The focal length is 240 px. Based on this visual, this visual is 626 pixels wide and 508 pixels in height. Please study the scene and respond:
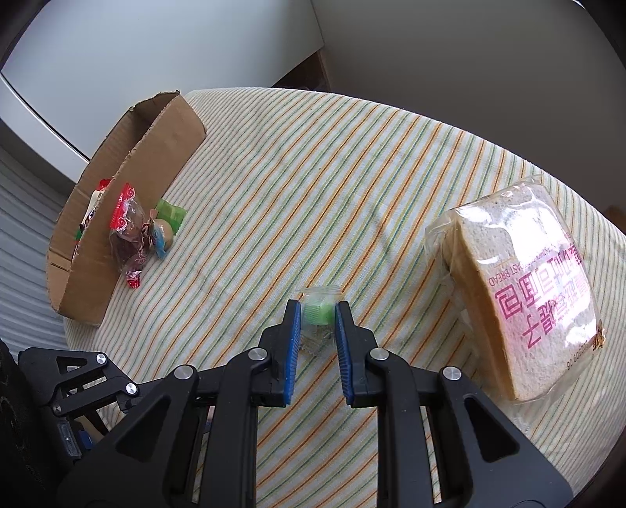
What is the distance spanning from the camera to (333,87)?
58.3cm

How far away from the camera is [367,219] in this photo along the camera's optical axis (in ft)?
0.415

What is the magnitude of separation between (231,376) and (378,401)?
1.82 inches

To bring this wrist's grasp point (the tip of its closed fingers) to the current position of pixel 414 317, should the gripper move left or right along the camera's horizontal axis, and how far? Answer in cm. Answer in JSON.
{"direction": "right", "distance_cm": 4.7}

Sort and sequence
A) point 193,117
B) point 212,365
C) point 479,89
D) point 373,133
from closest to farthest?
1. point 212,365
2. point 373,133
3. point 193,117
4. point 479,89

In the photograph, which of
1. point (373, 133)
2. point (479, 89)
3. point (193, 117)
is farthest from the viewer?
point (479, 89)

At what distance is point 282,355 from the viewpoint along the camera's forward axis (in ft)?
0.244

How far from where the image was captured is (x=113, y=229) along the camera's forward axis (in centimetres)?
11.4

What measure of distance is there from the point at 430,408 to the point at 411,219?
0.093 meters

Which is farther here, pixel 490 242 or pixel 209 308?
pixel 209 308

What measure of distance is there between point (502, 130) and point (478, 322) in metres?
0.574

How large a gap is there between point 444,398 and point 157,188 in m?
0.238

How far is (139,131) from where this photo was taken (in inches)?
8.93

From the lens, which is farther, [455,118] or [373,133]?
[455,118]

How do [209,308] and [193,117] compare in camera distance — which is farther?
[193,117]

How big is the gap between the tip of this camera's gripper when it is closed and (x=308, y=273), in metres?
0.025

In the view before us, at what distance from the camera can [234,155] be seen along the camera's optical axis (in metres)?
0.174

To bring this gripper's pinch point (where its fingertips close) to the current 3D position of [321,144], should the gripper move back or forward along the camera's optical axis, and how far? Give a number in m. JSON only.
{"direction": "forward", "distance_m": 0.024}

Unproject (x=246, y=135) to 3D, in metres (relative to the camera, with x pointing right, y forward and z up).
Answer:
(-0.058, 0.179, 0.097)

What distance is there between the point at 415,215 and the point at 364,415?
106 millimetres

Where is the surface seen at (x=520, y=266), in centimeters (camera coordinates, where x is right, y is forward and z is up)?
(8.2, 6.9, -0.7)

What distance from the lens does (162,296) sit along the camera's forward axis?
5.69 inches

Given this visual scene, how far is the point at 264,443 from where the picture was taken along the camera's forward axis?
3.78 inches

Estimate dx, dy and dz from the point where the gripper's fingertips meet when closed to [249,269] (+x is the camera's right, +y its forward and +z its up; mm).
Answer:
(-39, 5, 25)

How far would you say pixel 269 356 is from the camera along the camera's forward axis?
7.3cm

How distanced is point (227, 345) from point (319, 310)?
60mm

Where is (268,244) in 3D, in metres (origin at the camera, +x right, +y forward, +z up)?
(-0.027, 0.137, 0.004)
